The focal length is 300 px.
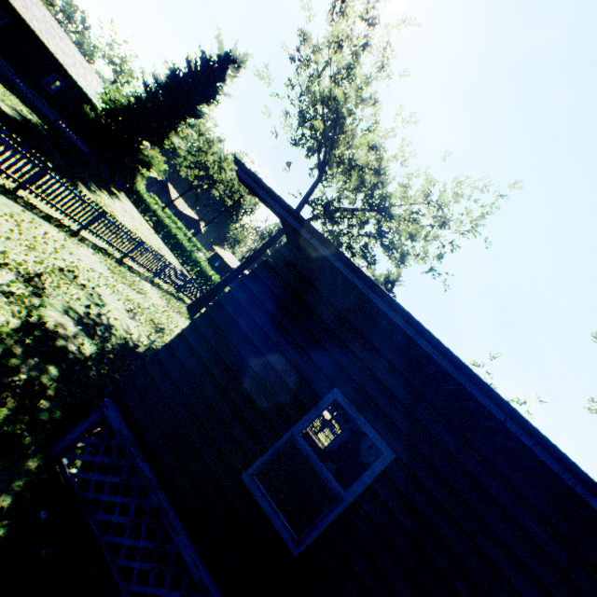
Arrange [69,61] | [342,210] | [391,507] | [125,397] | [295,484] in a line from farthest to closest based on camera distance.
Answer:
[69,61] → [342,210] → [295,484] → [125,397] → [391,507]

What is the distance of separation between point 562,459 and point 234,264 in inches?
2741

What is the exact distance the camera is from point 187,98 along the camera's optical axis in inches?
1215

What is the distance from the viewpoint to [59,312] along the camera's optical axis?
6.78 meters

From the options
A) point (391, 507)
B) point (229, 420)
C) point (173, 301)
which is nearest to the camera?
point (391, 507)

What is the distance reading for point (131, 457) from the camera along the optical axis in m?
3.83

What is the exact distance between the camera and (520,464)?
10.6ft

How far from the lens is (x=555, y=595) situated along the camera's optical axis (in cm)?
295

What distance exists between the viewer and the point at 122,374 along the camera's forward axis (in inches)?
276

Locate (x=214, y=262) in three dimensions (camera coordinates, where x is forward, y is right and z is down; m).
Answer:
(68.56, -19.39, -8.25)

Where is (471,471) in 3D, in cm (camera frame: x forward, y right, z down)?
(337, 195, 195)

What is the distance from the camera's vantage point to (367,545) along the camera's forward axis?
3.29 metres

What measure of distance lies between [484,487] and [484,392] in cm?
163

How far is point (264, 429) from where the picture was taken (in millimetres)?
3816

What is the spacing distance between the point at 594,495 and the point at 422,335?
1.61 m

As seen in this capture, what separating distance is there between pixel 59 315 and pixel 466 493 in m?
8.19

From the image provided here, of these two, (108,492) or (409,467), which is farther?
(108,492)

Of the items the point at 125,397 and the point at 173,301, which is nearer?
the point at 125,397

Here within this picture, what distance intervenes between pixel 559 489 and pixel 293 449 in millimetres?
9200

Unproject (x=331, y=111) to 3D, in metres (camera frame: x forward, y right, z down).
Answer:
(15.60, 1.73, -9.78)

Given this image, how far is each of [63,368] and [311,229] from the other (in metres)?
5.52

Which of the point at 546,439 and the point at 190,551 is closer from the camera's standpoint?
the point at 546,439

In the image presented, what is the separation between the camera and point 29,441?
13.1ft
